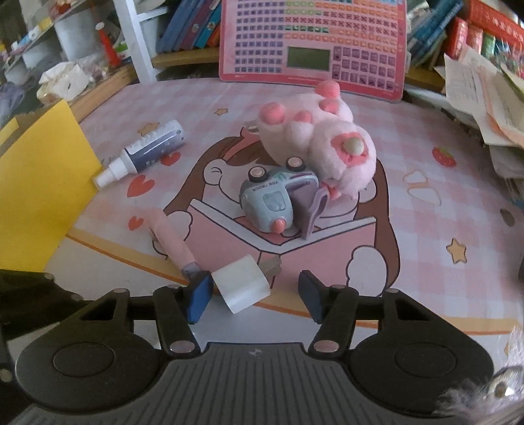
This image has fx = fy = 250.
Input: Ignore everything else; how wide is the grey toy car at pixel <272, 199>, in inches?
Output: 2.5
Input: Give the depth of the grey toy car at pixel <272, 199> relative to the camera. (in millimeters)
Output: 167
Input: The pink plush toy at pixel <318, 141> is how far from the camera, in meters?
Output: 0.170
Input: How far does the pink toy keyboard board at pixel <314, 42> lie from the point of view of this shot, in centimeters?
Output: 30.9
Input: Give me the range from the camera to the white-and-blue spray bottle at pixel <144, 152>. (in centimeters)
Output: 24.4
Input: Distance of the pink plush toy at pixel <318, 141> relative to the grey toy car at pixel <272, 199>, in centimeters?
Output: 5.6
